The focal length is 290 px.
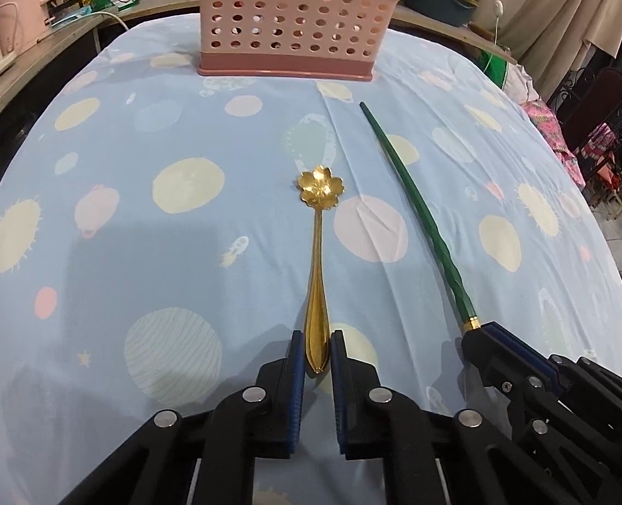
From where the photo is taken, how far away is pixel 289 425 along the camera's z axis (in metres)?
0.071

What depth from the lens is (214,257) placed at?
0.144 metres

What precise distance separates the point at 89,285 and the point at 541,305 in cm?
29.1

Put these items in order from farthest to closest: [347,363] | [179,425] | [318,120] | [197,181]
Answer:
1. [318,120]
2. [197,181]
3. [347,363]
4. [179,425]

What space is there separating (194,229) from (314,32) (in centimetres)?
21.2

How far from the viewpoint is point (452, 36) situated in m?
0.521

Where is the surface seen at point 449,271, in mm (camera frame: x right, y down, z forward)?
(82, 11, 159)

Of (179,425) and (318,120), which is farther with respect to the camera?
(318,120)

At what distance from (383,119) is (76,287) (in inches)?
10.16

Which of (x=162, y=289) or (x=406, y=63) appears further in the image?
(x=406, y=63)

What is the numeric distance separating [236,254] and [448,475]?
0.133 m

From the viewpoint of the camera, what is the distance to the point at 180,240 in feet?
0.477

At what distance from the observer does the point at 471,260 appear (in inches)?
6.68

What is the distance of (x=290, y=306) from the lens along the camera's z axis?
5.43 inches

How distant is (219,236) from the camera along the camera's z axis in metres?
0.150

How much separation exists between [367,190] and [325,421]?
0.138m

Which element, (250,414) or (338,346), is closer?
(250,414)

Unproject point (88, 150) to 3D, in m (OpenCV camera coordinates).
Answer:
(-0.173, -0.081, 0.168)

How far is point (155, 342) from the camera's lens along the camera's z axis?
11.8 cm

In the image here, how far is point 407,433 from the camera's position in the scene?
61 millimetres

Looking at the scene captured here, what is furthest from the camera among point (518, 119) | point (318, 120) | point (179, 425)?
point (518, 119)

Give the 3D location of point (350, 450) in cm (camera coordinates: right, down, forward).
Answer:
(1.0, 5.4, 6.6)

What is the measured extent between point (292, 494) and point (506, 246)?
20.9cm
